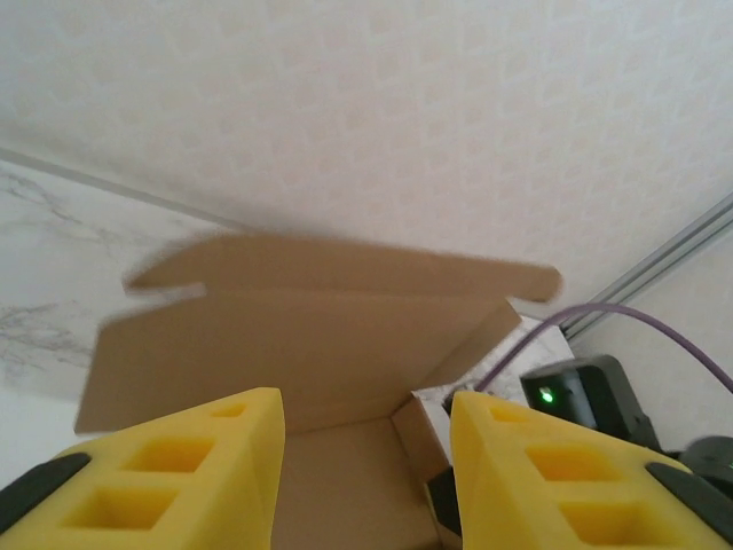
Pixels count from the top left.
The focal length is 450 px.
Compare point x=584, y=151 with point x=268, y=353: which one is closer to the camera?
point x=268, y=353

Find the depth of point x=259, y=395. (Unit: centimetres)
8.5

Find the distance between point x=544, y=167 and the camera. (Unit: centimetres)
61.9

